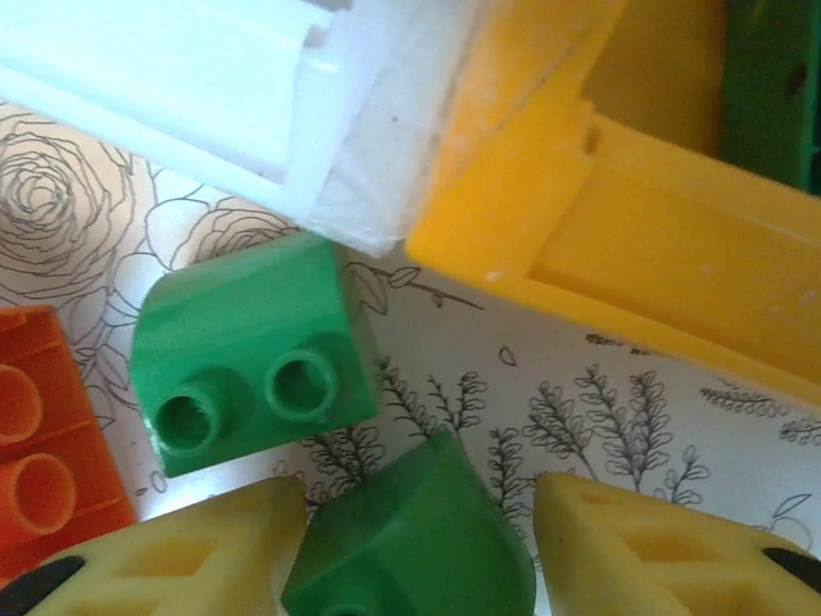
The gripper must shift which way to line up with the orange-yellow bin at (603,193), left or right?
right
Is the fingertip distance to the green lego at (400,511) shorter than 0.9 cm? Write 1 for yes and 0 for no.
0
Up or down, and how much, to bring the fingers in line with the orange-yellow bin at (603,193) in the wrist camera picture?
up by 6.0 cm
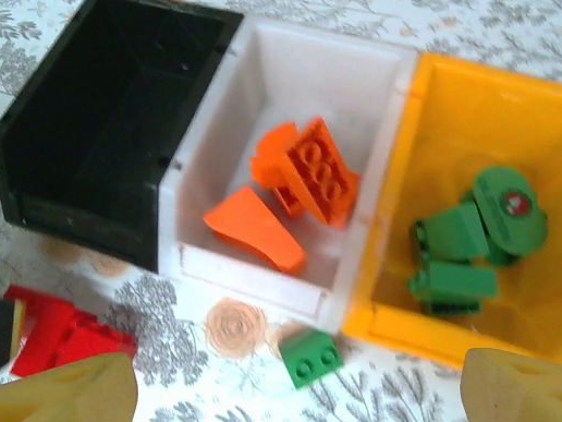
Is the fingertip distance to the loose green lego at (309,358) shorter than 41 cm? Write 1 for yes and 0 for no.
1
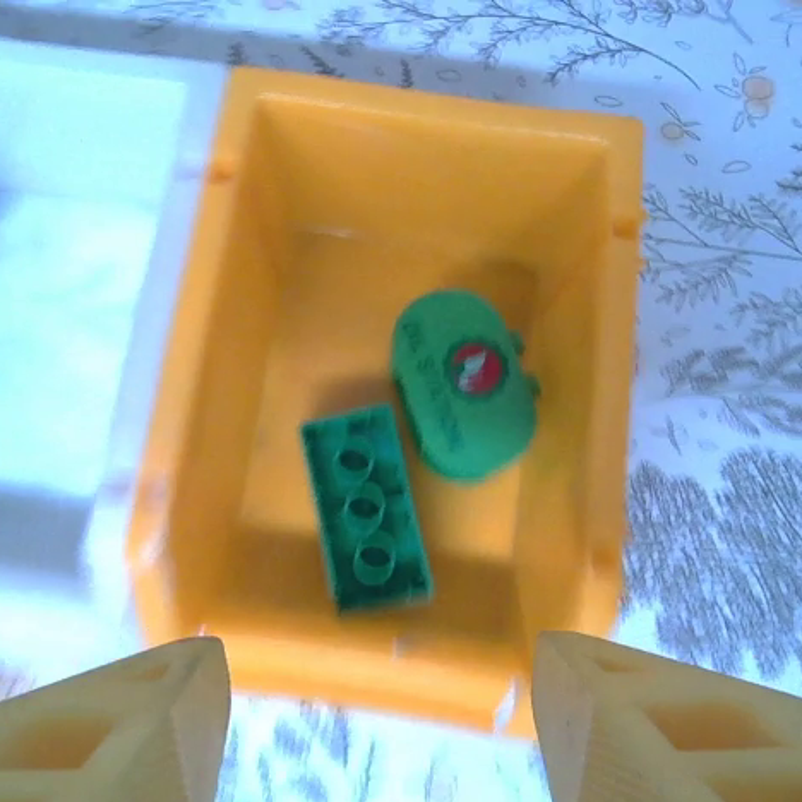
Is the fingertip distance to the white bin at (45,257) shorter than 12 cm? Write 1 for yes and 0 for no.
0
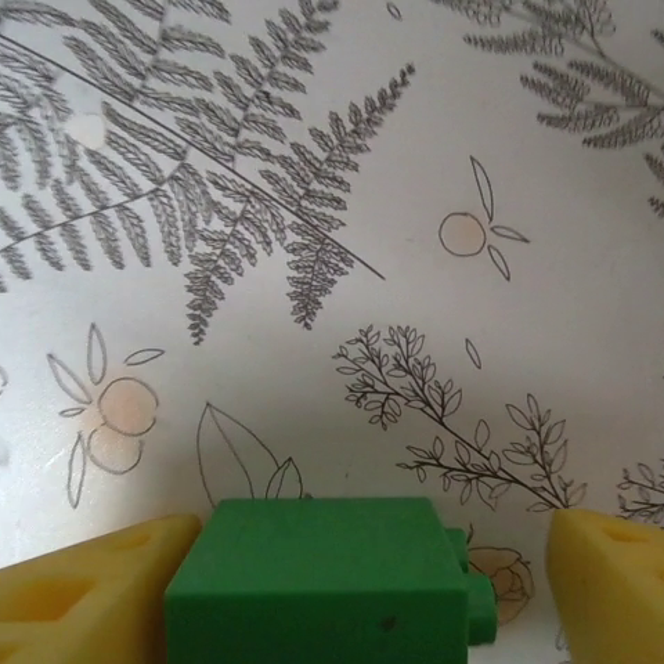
Is the fingertip distance to the green brick at (320,588) shorter than 1 cm? Write 1 for yes and 0 for no.
0
